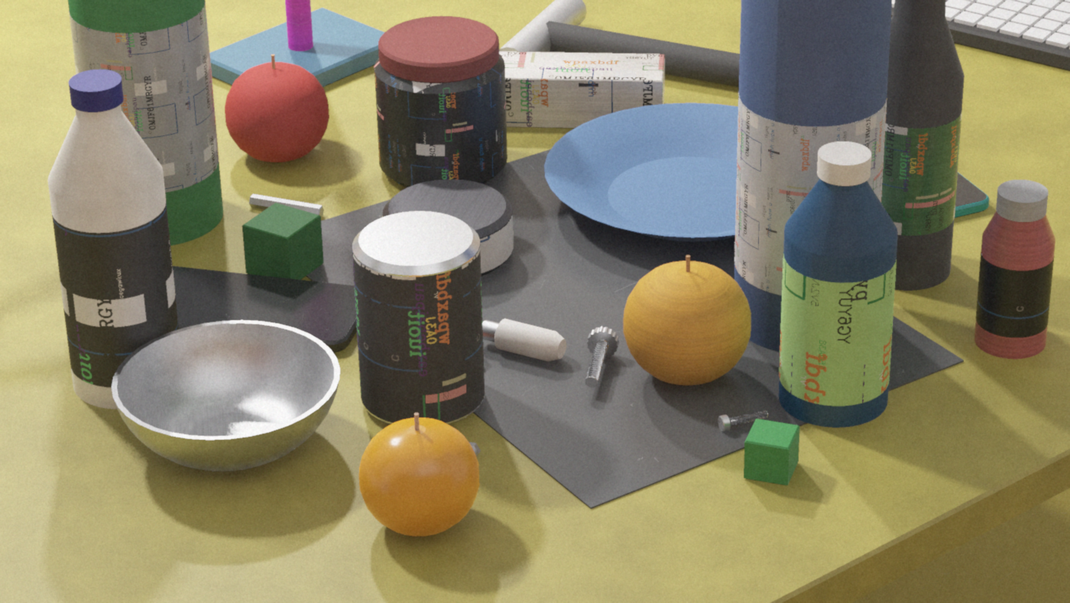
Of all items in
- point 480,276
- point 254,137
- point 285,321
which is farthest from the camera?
point 254,137

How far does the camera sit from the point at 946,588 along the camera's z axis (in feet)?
8.593

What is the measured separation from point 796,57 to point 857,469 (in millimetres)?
239

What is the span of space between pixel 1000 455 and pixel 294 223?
48.1 centimetres

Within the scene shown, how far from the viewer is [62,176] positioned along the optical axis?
149.3 centimetres

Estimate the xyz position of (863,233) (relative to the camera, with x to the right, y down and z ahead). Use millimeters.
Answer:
(185, -39, 1467)

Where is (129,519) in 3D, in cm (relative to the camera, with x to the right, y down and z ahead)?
(-22.7, 12.2, 145.4)

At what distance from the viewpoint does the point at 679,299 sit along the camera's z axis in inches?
60.05

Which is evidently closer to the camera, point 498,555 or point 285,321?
point 498,555

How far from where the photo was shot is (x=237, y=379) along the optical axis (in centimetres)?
155.5

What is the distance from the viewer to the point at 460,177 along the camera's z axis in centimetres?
177.8

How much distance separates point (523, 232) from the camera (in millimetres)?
1737

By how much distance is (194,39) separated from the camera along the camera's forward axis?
1.679 metres

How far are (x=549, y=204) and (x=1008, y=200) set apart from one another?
1.158 ft

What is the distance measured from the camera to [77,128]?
148.8cm

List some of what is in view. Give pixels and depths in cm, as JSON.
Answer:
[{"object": "bottle", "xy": [109, 237], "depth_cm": 149.7}]

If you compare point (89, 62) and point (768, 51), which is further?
point (89, 62)

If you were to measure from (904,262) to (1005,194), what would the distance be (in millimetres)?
118
